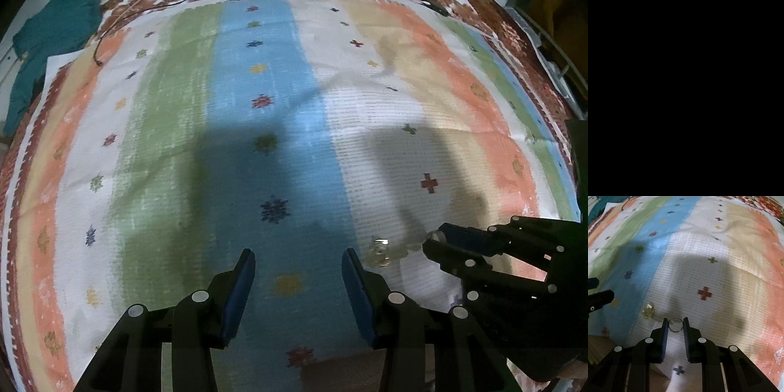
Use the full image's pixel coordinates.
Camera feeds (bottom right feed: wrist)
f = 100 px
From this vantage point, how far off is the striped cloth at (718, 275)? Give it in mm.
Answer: 145 mm
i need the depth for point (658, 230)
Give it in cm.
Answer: 19.6 cm
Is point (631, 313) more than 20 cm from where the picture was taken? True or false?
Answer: false
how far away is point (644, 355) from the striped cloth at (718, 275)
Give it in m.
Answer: 0.137 m
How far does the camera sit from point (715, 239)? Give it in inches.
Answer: 6.6 in
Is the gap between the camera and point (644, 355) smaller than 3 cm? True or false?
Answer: false
